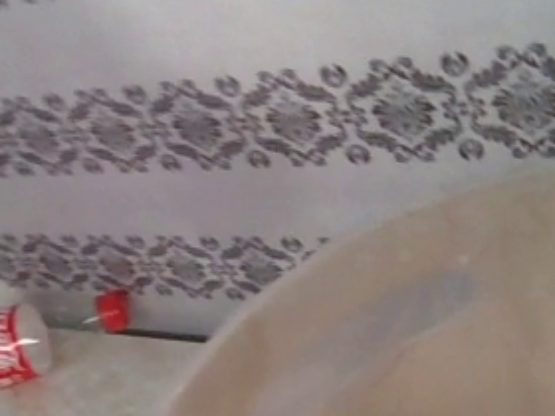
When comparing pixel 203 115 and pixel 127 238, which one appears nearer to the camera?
pixel 203 115

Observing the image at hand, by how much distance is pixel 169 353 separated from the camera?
61.1cm

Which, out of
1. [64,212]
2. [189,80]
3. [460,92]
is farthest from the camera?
[64,212]

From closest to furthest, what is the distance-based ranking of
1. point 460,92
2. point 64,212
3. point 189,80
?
1. point 460,92
2. point 189,80
3. point 64,212

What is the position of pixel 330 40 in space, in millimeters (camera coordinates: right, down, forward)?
(25, -83, 393)

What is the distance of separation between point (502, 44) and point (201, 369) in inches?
9.14

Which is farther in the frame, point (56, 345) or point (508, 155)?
point (56, 345)

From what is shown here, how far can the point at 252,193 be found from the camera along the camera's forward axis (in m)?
0.493

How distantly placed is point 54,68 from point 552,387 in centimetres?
31.5

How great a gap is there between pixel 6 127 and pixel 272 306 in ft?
1.120

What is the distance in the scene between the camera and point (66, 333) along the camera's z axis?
65.4 cm

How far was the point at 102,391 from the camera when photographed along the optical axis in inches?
23.69

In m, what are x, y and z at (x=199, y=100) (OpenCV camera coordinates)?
(-0.045, -0.062, 0.445)

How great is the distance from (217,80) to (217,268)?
0.174 meters

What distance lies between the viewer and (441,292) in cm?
25.7

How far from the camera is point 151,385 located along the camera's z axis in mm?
594

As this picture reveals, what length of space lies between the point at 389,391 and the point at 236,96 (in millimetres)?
217

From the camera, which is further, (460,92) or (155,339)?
(155,339)

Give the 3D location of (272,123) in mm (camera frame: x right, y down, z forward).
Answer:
(-4, -48, 445)

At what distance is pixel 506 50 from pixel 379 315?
17.9cm

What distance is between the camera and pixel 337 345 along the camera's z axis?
0.248m

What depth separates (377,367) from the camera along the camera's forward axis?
261 mm

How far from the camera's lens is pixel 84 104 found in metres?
0.469
